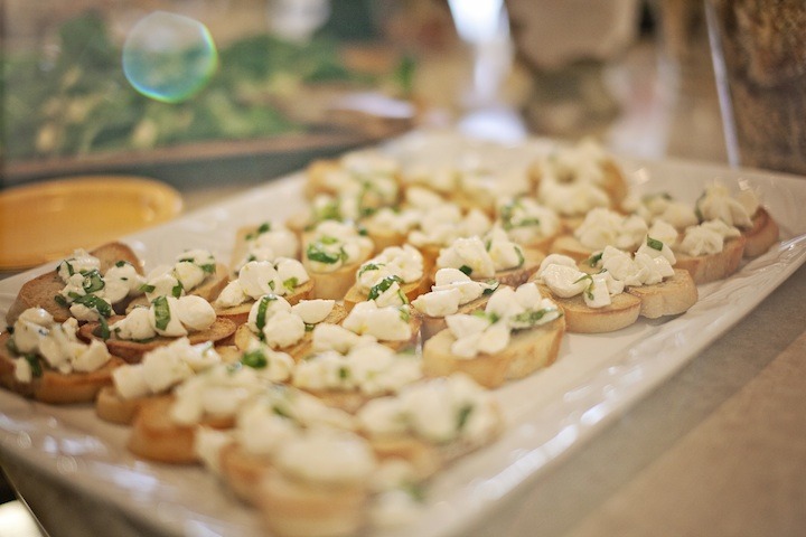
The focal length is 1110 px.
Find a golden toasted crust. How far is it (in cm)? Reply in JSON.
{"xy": [158, 341], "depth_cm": 44.5}
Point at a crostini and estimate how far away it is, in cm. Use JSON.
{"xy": [498, 338], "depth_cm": 42.0}
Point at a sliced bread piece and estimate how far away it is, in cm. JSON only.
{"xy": [55, 284], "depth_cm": 48.7}
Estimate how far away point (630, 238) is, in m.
0.498
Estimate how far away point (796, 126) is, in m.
0.539
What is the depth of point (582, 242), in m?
0.513
